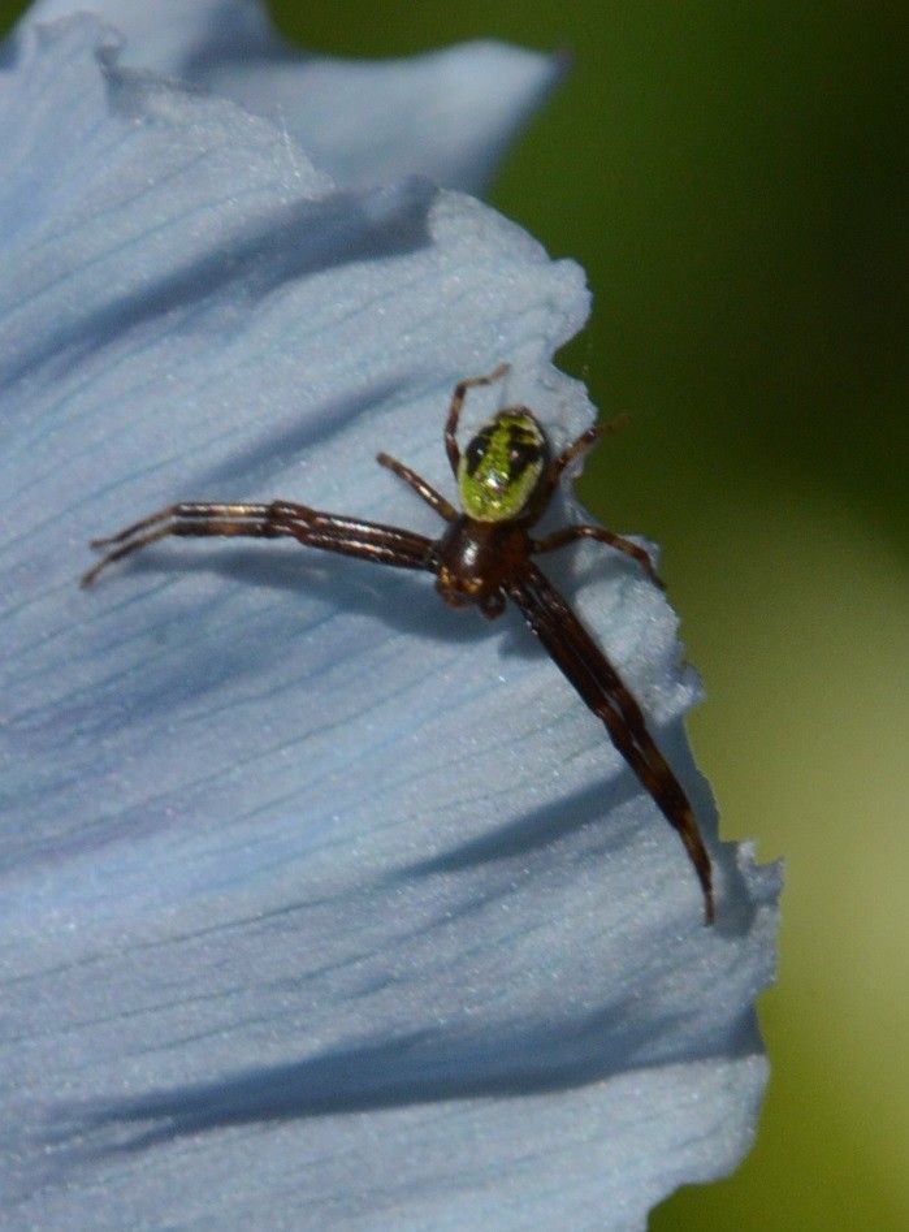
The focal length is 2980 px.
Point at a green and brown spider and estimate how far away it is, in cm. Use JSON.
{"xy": [472, 567], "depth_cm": 6.7}
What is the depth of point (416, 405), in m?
0.06
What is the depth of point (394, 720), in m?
0.06
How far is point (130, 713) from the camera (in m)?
0.06
